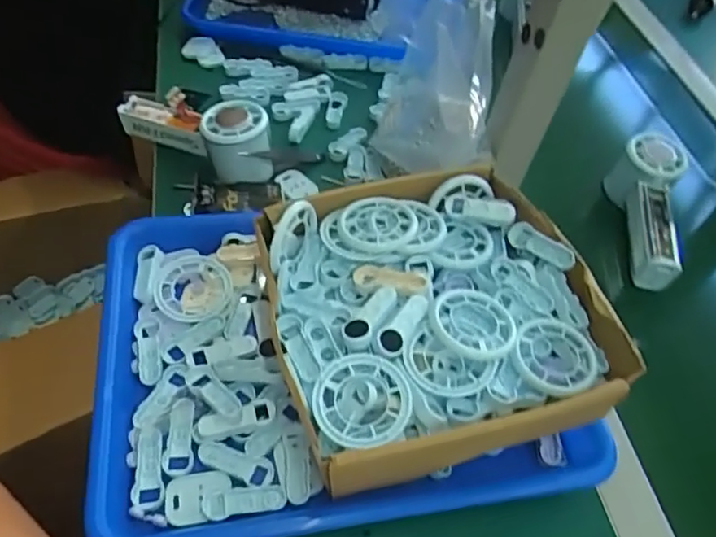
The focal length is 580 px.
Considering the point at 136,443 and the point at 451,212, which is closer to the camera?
the point at 136,443

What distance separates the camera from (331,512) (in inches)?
13.77

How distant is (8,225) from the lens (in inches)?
30.00

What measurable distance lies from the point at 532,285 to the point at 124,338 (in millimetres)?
294

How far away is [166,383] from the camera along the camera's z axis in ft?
1.338

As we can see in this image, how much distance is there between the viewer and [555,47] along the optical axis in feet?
1.423

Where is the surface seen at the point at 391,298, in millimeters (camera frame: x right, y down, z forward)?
(22, 20, 385)

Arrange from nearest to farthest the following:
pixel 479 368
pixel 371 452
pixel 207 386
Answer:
pixel 371 452, pixel 479 368, pixel 207 386

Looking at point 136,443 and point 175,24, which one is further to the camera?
point 175,24

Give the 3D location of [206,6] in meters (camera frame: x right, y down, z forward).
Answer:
(-0.184, -0.319, 0.709)

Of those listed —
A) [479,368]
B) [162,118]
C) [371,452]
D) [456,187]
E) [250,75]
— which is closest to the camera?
[371,452]

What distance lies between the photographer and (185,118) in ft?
1.762

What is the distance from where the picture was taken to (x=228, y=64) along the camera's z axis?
63.8 cm

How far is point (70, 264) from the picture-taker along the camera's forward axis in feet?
2.837

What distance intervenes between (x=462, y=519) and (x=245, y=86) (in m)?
0.468

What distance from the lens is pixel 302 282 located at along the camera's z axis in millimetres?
405

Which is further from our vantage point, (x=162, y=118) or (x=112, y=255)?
(x=162, y=118)

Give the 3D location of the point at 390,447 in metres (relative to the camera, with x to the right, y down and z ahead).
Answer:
(0.018, 0.097, 0.318)

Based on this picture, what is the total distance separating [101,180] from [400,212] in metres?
0.608

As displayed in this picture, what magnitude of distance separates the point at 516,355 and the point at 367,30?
0.489m

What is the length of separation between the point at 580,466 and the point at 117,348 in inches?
12.87

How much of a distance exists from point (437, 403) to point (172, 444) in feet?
0.572

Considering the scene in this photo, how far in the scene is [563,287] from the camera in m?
0.407
